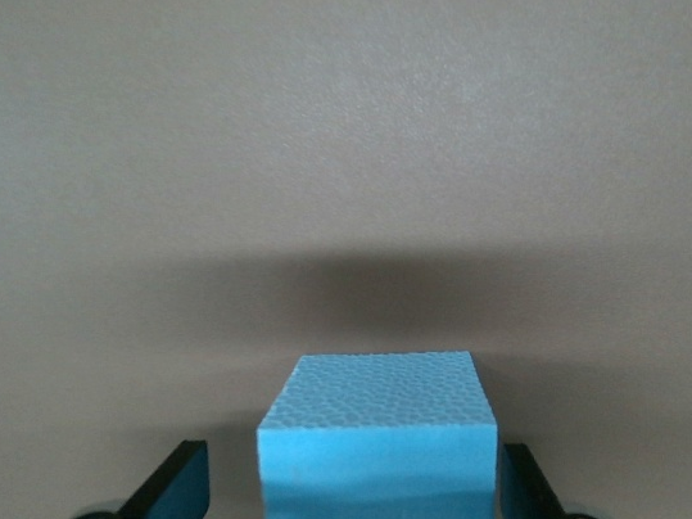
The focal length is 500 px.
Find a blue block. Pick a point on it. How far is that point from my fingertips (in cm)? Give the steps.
Where the fingertips would meet: pixel (356, 453), depth ≈ 16.4 cm
Blue block: pixel (379, 442), depth ≈ 11.7 cm
Ahead = object depth − fingertip depth = 11.7 − 16.4 = -4.7 cm
Right of the fingertips ≈ 0.8 cm
Down from the fingertips ≈ -2.1 cm
Straight-line distance = √(ahead² + right² + down²) = √((-4.7)² + 0.8² + (-2.1)²) = 5.2 cm
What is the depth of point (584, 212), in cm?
15.6
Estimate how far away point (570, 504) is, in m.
0.173
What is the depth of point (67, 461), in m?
0.173
